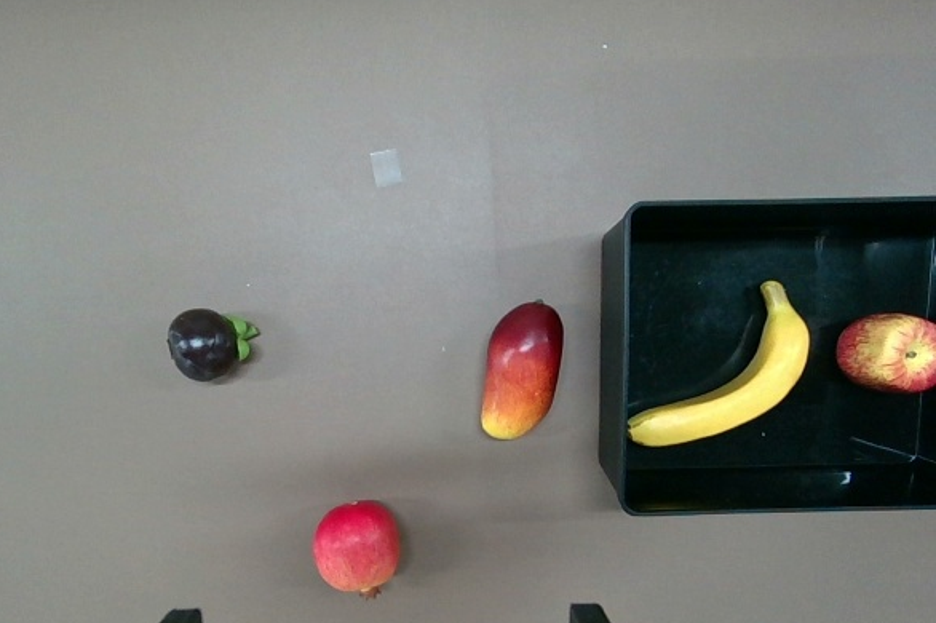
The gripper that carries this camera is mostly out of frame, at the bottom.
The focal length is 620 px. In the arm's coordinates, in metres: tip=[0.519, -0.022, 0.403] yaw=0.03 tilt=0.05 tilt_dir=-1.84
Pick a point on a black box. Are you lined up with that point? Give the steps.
Black box: at (612, 363)
Going straight down, the gripper lands at: (426, 391)
Error right in the image ≈ 0.159 m
Error up in the image ≈ 0.028 m
Image right, in the arm's axes = (cos(yaw), sin(yaw)) = (cos(0.03), sin(0.03)) = (1.000, 0.030)
Image up, in the arm's axes = (-sin(yaw), cos(yaw)) = (-0.030, 1.000)
Move = error right × image right + error up × image up = 0.159 × (1.000, 0.030) + 0.028 × (-0.030, 1.000) = (0.158, 0.033) m
Target = tip + move = (0.519, -0.022) + (0.158, 0.033) = (0.677, 0.011) m
Length of the move = √(0.158² + 0.033²) = 0.161 m
Lined up (within 0.02 m)? 0.161 ≥ 0.02, so no
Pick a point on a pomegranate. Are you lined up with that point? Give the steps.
Pomegranate: at (356, 547)
Going straight down, the gripper lands at: (426, 391)
Error right in the image ≈ -0.060 m
Error up in the image ≈ -0.124 m
Image right, in the arm's axes = (cos(yaw), sin(yaw)) = (cos(0.03), sin(0.03)) = (1.000, 0.030)
Image up, in the arm's axes = (-sin(yaw), cos(yaw)) = (-0.030, 1.000)
Move = error right × image right + error up × image up = -0.060 × (1.000, 0.030) + (-0.124) × (-0.030, 1.000) = (-0.056, -0.126) m
Target = tip + move = (0.519, -0.022) + (-0.056, -0.126) = (0.463, -0.148) m
Length of the move = √((-0.056)² + (-0.126)²) = 0.138 m
Lined up (within 0.02 m)? 0.138 ≥ 0.02, so no
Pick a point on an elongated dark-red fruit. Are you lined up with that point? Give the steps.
Elongated dark-red fruit: at (521, 371)
Going straight down, the gripper lands at: (426, 391)
Error right in the image ≈ 0.082 m
Error up in the image ≈ 0.024 m
Image right, in the arm's axes = (cos(yaw), sin(yaw)) = (cos(0.03), sin(0.03)) = (1.000, 0.030)
Image up, in the arm's axes = (-sin(yaw), cos(yaw)) = (-0.030, 1.000)
Move = error right × image right + error up × image up = 0.082 × (1.000, 0.030) + 0.024 × (-0.030, 1.000) = (0.081, 0.026) m
Target = tip + move = (0.519, -0.022) + (0.081, 0.026) = (0.600, 0.004) m
Length of the move = √(0.081² + 0.026²) = 0.085 m
Lined up (within 0.02 m)? 0.085 ≥ 0.02, so no
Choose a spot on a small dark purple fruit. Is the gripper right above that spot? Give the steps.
Small dark purple fruit: at (205, 345)
Going straight down, the gripper lands at: (426, 391)
Error right in the image ≈ -0.183 m
Error up in the image ≈ 0.048 m
Image right, in the arm's axes = (cos(yaw), sin(yaw)) = (cos(0.03), sin(0.03)) = (1.000, 0.030)
Image up, in the arm's axes = (-sin(yaw), cos(yaw)) = (-0.030, 1.000)
Move = error right × image right + error up × image up = -0.183 × (1.000, 0.030) + 0.048 × (-0.030, 1.000) = (-0.184, 0.043) m
Target = tip + move = (0.519, -0.022) + (-0.184, 0.043) = (0.335, 0.021) m
Length of the move = √((-0.184)² + 0.043²) = 0.189 m
Lined up (within 0.02 m)? 0.189 ≥ 0.02, so no
